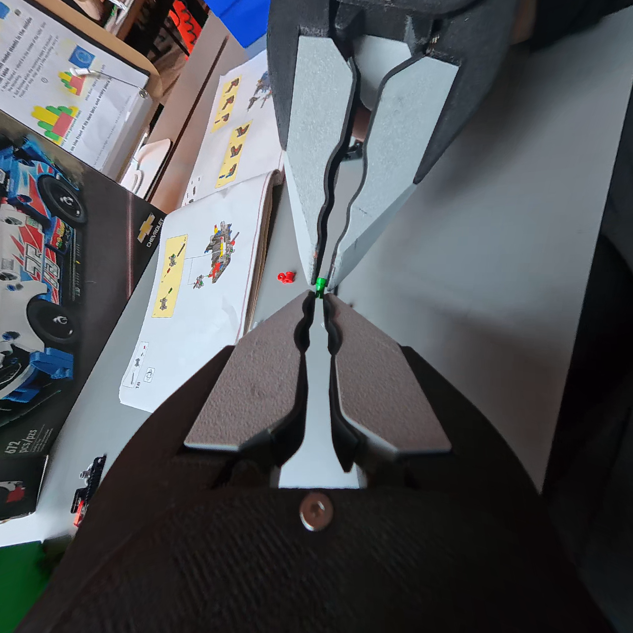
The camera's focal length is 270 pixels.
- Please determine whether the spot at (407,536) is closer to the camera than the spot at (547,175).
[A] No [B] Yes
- B
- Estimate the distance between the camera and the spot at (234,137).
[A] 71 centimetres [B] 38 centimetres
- B
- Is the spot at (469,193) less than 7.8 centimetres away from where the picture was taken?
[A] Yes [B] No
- B
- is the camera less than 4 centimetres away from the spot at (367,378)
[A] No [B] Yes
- A
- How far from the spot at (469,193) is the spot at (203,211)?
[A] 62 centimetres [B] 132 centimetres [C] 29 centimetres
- C
